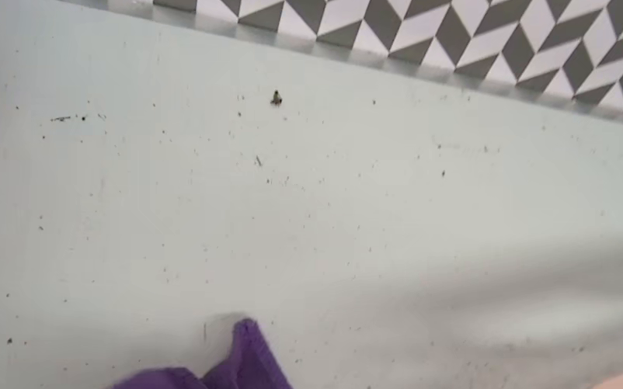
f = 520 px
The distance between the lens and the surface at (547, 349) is 281 mm.
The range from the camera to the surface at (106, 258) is 224 mm.
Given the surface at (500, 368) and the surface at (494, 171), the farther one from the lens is the surface at (494, 171).
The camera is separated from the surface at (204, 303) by 226 mm.
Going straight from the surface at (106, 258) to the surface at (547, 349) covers 227 mm.
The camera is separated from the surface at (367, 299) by 258 mm.
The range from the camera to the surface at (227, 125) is 298 mm.
